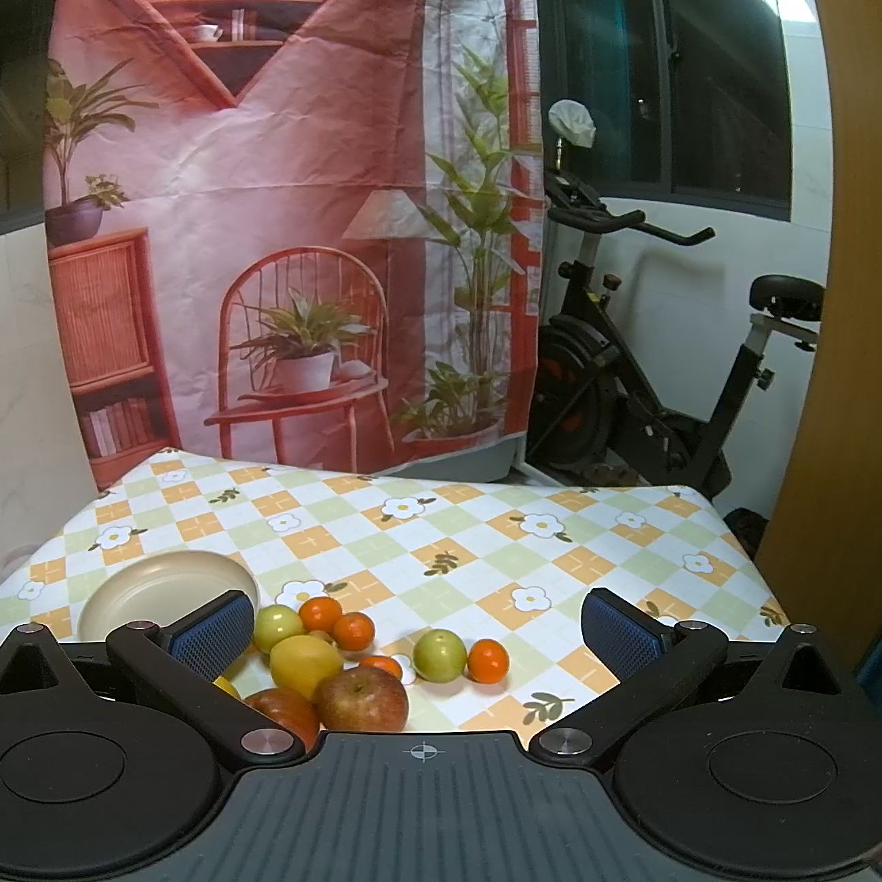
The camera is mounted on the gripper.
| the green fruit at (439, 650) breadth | 43 millimeters |
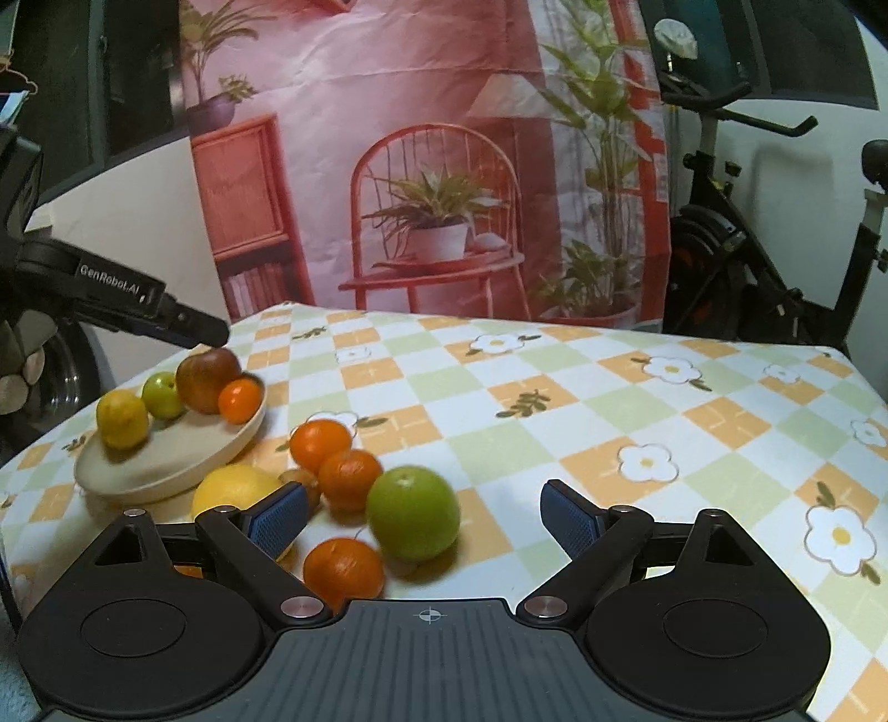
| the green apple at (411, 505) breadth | 42 millimeters |
